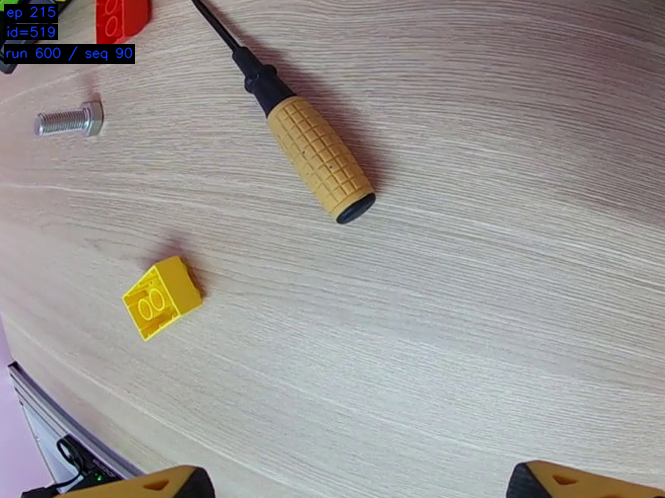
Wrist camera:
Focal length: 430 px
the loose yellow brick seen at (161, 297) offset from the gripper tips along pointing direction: 13.9 cm
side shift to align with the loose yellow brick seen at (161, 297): 11.3 cm left
